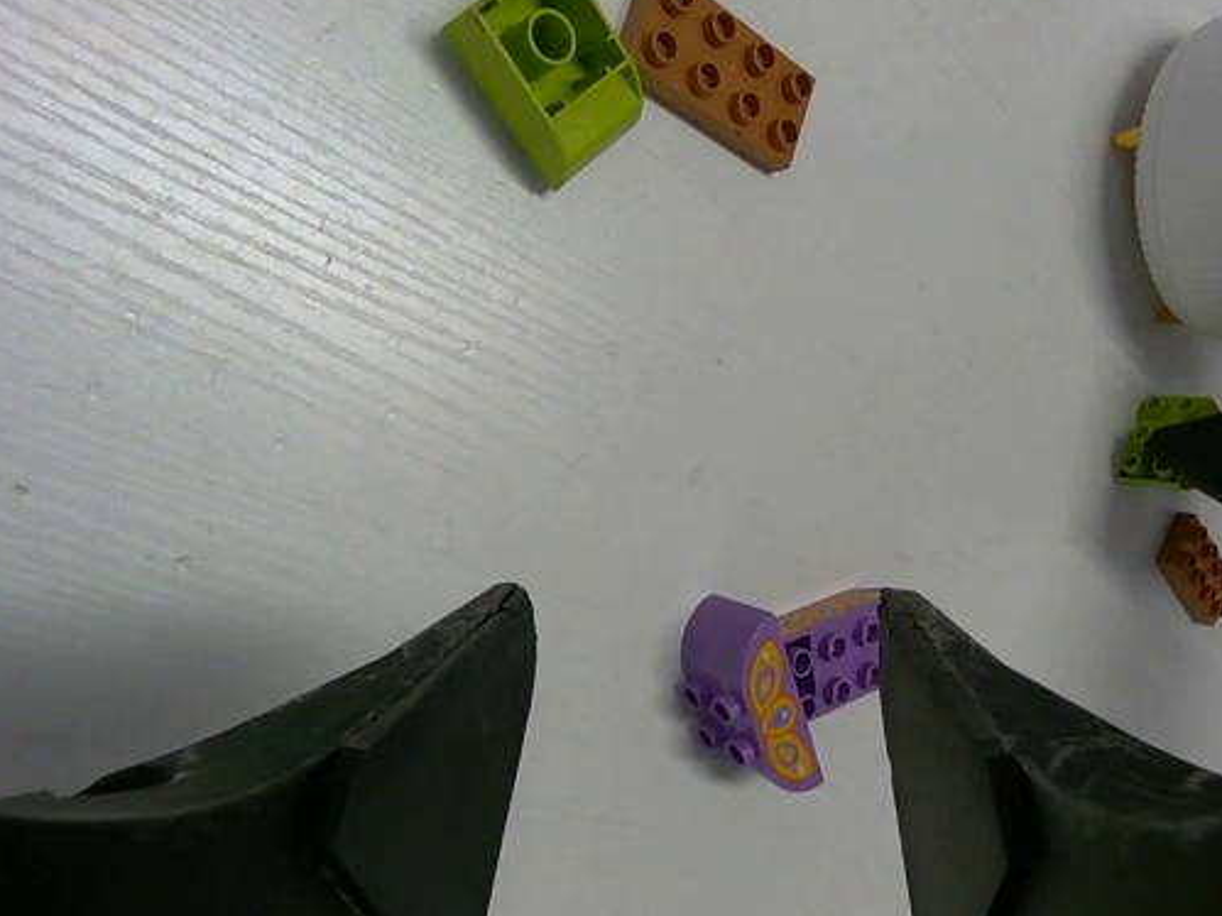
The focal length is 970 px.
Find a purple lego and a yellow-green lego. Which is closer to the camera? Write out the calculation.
Purple lego: pixel (765, 674), depth ≈ 28.9 cm
Yellow-green lego: pixel (537, 40), depth ≈ 24.4 cm
Compare the depths: 24.4 < 28.9
Answer: yellow-green lego
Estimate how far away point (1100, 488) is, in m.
0.447
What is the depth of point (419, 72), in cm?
23.9
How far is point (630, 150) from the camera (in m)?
0.277
